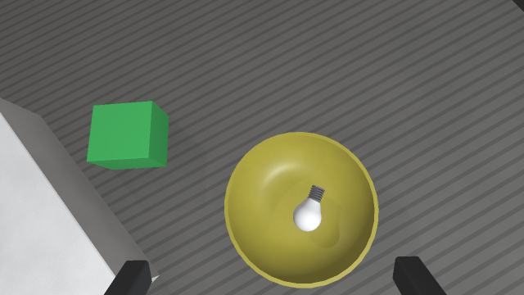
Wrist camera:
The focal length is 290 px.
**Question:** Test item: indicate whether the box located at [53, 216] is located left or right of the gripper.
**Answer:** left

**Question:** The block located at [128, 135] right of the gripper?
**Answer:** no

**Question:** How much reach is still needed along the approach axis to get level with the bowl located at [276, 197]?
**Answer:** about 139 mm

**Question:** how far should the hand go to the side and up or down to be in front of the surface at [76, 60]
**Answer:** left: 211 mm; up: 69 mm

